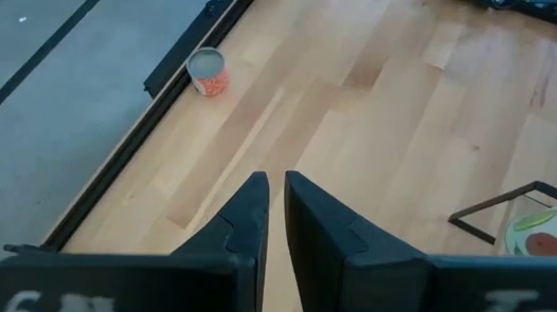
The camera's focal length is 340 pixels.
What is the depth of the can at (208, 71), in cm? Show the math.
Real span ~ 8.4 cm
Edge pixels: (199, 48), (217, 93)
Span in the image = sqrt((217 - 199)**2 + (93 - 48)**2) = 48 px
Depth = focal length * real span / span in the image = 340 * 8.4 / 48 = 59.5 cm
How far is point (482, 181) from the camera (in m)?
0.52
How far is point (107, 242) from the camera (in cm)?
51.9
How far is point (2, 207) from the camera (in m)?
1.41
